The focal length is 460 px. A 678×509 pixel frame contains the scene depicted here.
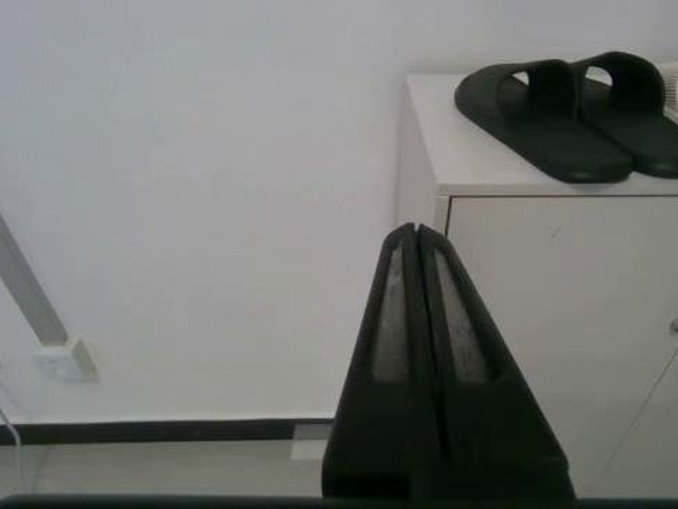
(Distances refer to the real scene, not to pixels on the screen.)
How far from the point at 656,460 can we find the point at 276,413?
55.7 centimetres

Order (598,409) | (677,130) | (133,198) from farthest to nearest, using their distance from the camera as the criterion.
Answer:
(133,198) → (598,409) → (677,130)

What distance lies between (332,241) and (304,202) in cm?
6.2

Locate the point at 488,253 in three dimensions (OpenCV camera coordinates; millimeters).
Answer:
(96, -1, 293)

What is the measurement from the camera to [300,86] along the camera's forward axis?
0.477m

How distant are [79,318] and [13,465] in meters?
0.356

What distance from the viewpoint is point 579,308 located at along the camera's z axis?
1.074 feet

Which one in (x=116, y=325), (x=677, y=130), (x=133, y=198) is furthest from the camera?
(x=116, y=325)

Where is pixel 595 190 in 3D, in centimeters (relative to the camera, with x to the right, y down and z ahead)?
(15.5, -3.9, 26.8)

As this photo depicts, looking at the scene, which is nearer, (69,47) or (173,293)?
(69,47)

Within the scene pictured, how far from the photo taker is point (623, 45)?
17.82 inches

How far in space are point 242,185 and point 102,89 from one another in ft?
0.538

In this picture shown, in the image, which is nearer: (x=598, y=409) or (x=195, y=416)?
(x=598, y=409)

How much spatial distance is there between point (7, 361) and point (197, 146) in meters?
0.478

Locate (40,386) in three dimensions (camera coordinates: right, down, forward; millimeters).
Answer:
(-466, 207, 750)

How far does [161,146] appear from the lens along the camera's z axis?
0.514 meters

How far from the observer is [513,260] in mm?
298

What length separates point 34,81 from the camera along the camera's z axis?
47.8 cm

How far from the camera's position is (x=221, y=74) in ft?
1.545

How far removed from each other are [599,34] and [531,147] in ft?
0.875

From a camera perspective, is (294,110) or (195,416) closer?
(294,110)

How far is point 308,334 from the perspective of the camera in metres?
0.680

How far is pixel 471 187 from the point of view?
26.5 centimetres
